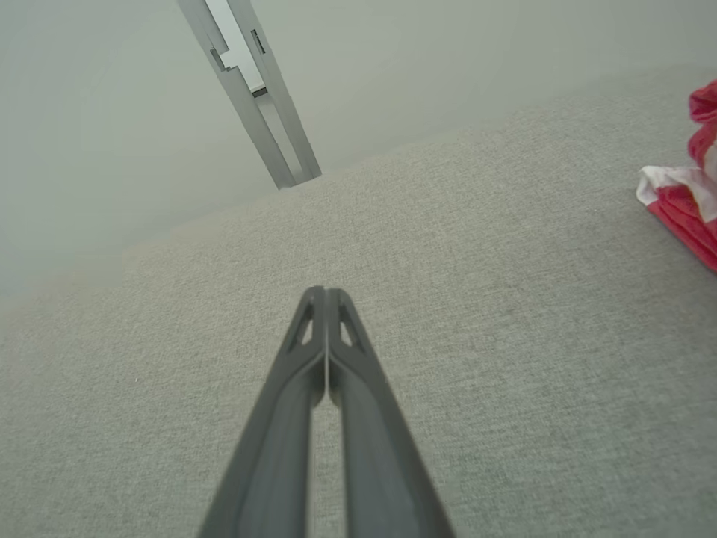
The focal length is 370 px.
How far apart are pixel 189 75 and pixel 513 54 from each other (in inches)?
20.67

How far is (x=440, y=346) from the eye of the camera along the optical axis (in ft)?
0.64

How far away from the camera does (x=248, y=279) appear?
0.28 metres

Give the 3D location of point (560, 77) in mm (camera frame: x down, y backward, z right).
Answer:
(-315, -638, 329)

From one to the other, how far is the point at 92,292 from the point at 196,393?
0.26 meters

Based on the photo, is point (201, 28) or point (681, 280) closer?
point (681, 280)

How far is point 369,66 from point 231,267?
45.6 cm

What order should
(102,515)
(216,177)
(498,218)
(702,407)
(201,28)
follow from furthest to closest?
(216,177) → (201,28) → (498,218) → (102,515) → (702,407)

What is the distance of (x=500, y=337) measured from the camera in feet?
0.62

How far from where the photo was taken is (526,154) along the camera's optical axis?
30.3 cm

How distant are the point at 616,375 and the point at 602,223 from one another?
0.10m

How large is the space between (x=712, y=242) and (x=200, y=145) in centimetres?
69.0

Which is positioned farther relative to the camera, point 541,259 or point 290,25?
point 290,25

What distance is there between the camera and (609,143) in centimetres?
28.2

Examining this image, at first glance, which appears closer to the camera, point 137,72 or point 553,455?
point 553,455

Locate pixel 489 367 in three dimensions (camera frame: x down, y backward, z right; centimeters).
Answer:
(4.5, -18.0, 6.0)

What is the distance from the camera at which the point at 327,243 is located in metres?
0.29

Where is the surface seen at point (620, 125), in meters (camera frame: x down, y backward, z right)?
(-0.108, -0.297, 0.195)

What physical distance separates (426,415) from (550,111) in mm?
309

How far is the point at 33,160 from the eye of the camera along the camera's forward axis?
24.56 inches

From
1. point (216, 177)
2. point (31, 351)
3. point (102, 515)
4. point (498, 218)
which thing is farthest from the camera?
point (216, 177)

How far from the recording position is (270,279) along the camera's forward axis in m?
0.28

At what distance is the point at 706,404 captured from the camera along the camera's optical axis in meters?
0.15
